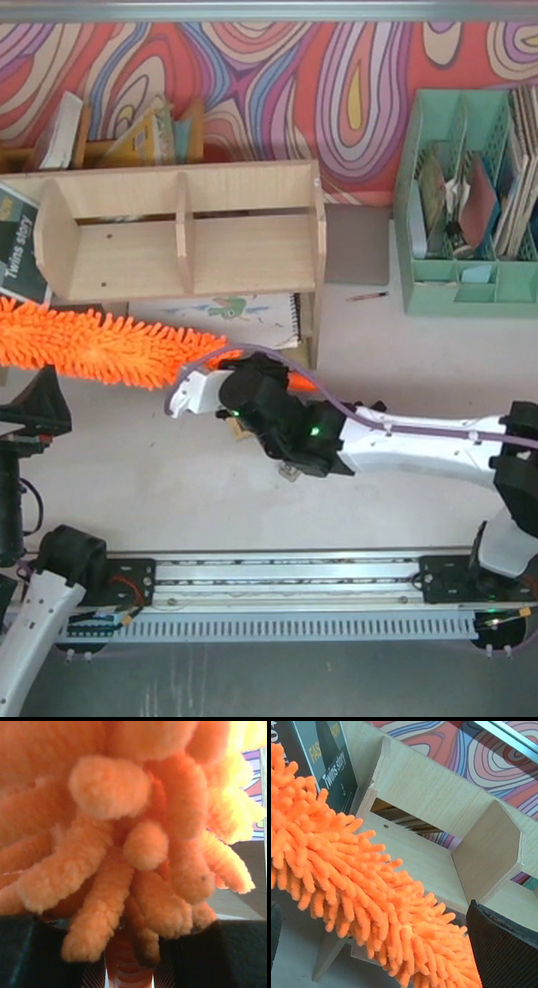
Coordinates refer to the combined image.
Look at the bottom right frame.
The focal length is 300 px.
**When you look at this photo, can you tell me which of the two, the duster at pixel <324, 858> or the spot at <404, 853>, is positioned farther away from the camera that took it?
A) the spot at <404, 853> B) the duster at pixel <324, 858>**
A)

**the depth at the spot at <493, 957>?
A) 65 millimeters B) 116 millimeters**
B)

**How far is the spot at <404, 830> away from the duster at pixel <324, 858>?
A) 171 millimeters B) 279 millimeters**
B)

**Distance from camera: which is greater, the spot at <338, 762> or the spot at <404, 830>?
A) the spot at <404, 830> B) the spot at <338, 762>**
A)

